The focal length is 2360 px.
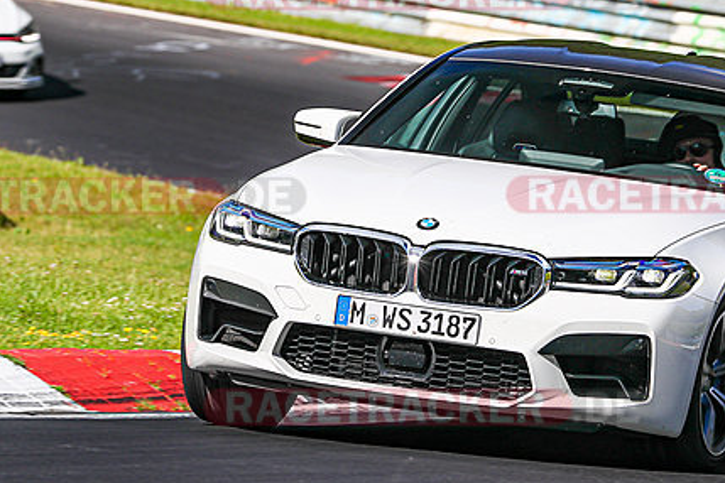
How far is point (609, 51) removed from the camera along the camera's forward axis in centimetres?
1012

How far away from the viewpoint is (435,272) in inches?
326

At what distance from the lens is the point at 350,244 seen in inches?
330

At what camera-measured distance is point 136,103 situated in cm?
2201

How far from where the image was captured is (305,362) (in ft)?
27.7

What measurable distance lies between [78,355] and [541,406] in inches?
113

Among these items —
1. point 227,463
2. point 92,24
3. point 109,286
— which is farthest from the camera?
point 92,24

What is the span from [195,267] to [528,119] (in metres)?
1.56

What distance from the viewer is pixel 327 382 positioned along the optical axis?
331 inches

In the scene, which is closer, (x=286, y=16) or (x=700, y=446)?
(x=700, y=446)

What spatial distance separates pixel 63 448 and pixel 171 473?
24.0 inches

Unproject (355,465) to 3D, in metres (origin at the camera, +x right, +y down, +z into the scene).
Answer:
(-0.02, 0.78, 8.28)

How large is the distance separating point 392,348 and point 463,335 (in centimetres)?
26

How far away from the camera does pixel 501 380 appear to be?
8289mm

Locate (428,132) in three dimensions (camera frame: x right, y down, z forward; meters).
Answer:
(0.27, -0.44, 9.57)

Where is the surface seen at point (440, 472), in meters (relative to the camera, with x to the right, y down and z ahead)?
(0.27, 0.81, 8.28)

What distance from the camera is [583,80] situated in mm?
9652

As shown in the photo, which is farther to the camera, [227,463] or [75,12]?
[75,12]

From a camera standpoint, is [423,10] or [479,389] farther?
[423,10]

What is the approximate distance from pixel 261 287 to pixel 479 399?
0.89 metres

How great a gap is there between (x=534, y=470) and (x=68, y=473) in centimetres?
178

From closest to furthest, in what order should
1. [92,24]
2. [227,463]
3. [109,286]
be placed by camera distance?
[227,463] → [109,286] → [92,24]

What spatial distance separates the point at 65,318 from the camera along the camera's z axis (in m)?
11.8
